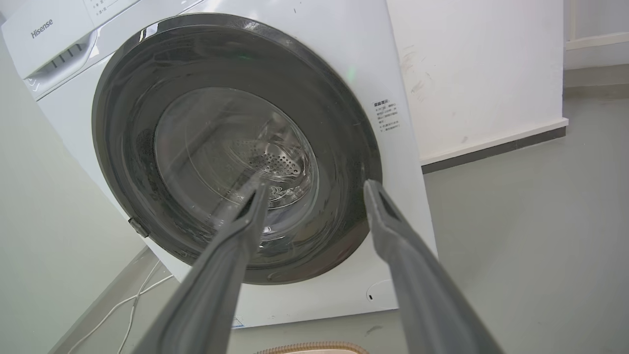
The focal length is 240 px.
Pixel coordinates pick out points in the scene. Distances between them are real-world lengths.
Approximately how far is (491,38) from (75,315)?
1.949m

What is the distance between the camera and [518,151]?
917mm

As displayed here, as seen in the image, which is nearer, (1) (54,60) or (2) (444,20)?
(1) (54,60)

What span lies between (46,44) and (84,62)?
7.4 centimetres

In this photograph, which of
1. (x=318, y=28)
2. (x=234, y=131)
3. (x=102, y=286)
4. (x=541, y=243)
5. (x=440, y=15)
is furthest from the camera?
(x=102, y=286)

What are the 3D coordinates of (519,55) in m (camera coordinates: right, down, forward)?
(0.683, -0.391, 0.775)

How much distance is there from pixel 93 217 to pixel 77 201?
9.3 centimetres

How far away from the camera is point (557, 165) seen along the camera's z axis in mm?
774

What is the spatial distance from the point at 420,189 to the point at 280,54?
303 millimetres

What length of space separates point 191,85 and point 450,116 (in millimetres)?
885

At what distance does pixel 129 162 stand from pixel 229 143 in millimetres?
178

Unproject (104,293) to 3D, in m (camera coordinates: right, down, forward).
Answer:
(-1.007, 0.578, 1.143)

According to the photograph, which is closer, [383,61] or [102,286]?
[383,61]

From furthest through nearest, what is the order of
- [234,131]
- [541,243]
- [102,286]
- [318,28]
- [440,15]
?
[102,286] → [440,15] → [541,243] → [234,131] → [318,28]

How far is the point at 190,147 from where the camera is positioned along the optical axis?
0.458 m

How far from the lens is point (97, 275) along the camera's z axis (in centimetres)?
109.5

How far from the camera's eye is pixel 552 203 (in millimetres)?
666

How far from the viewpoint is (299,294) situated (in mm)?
586

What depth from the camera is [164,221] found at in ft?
1.601

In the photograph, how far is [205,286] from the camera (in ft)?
0.229

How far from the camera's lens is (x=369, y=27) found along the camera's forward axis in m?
0.312

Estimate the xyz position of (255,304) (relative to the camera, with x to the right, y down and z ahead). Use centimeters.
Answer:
(-14.6, 33.5, 62.4)

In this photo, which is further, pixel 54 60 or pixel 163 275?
pixel 163 275
